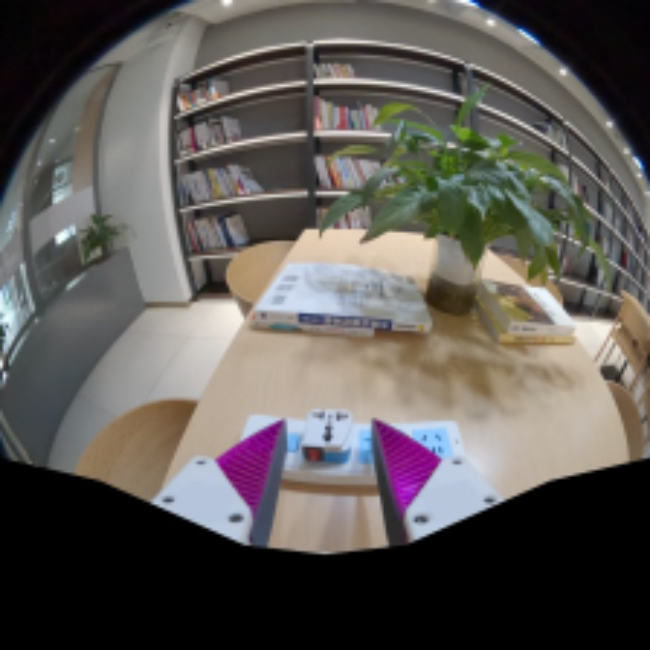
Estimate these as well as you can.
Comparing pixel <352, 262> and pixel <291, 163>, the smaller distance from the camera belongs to pixel <352, 262>.
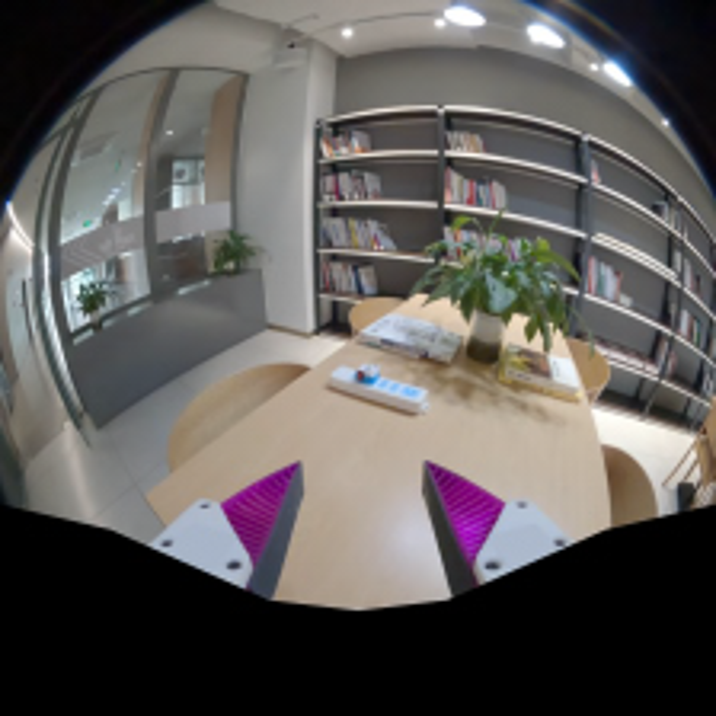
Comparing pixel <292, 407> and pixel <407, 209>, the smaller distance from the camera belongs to pixel <292, 407>.
